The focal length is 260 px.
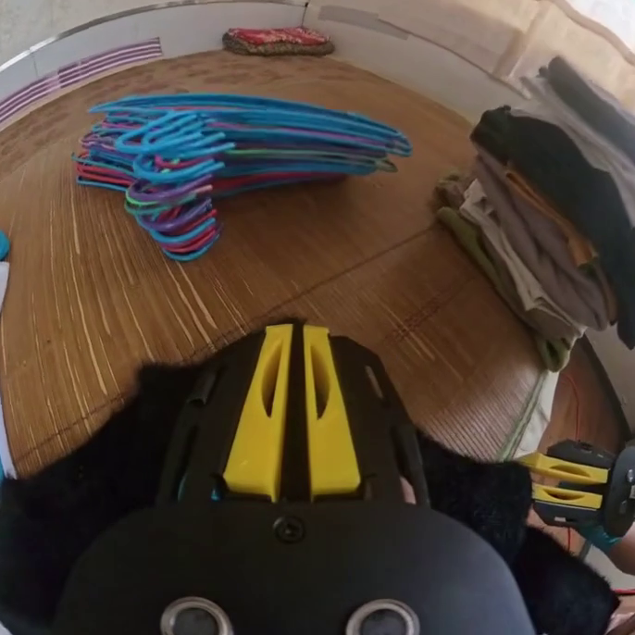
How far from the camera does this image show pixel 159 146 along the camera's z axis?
0.139 meters

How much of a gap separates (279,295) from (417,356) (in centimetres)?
16.5

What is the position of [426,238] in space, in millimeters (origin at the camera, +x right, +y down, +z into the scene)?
(172, -125, 384)

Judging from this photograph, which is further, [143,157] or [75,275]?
[75,275]

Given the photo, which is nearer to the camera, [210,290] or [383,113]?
[210,290]

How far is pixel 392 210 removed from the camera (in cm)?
40.2

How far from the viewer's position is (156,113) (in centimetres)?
22.2

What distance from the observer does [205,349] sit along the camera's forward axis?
22.9 cm

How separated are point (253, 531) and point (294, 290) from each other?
0.253m

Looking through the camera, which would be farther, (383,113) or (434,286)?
(383,113)

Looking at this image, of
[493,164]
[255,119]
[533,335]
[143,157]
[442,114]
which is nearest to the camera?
[143,157]

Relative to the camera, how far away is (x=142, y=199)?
0.165 m

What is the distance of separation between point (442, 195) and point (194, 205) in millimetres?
443

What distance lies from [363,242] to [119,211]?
354mm

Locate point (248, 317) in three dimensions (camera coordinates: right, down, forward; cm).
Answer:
(-6.9, 0.0, 25.6)

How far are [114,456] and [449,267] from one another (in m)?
0.458

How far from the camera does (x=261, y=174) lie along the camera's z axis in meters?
0.318

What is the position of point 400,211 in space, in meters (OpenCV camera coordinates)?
(0.139, -0.176, 0.406)

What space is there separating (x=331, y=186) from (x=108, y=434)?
1.454 ft

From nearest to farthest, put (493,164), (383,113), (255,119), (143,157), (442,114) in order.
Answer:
(143,157)
(255,119)
(493,164)
(383,113)
(442,114)

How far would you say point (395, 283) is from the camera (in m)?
0.322

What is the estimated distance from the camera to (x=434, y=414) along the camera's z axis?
0.246 meters

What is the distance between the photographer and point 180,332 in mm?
232
